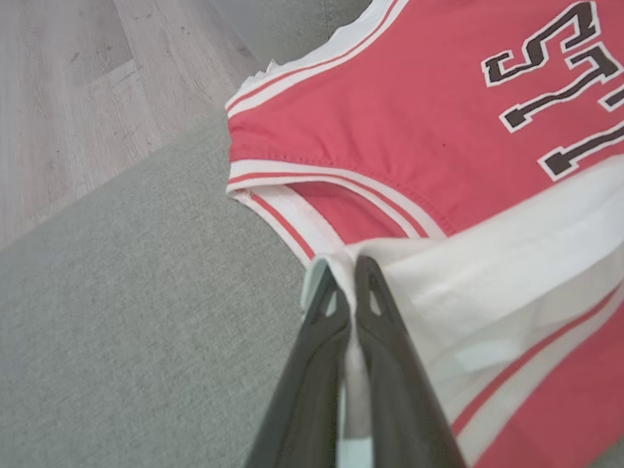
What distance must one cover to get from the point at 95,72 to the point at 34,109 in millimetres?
176

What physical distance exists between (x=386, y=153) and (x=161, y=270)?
132 millimetres

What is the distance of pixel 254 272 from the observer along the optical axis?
0.18 m

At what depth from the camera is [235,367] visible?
0.537 ft

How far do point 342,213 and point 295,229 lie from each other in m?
0.03

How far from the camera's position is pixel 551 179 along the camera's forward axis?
14.7cm

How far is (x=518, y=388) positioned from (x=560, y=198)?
0.230 feet

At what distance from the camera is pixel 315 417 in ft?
0.20

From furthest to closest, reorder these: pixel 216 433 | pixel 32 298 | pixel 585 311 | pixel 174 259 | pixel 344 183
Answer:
pixel 32 298 → pixel 174 259 → pixel 344 183 → pixel 216 433 → pixel 585 311

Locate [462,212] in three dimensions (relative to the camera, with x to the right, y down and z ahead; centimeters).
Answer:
(6.4, -0.9, 15.3)

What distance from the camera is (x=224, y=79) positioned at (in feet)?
2.69

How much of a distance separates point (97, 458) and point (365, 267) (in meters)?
0.16

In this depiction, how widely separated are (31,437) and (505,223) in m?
0.24

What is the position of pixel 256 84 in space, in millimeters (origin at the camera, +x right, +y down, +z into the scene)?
(-35, -94, 237)

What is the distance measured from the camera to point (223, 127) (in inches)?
9.79

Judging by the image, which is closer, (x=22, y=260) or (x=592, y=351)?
(x=592, y=351)

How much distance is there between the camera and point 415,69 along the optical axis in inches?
7.97

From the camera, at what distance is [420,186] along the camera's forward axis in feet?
0.55

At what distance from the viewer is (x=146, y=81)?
888mm

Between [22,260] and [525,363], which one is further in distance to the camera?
[22,260]

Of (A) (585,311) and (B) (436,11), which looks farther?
(B) (436,11)

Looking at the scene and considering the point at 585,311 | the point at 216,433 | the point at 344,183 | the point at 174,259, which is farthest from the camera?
the point at 174,259

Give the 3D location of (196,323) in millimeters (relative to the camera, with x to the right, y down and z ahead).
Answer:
(-54, 42, 180)
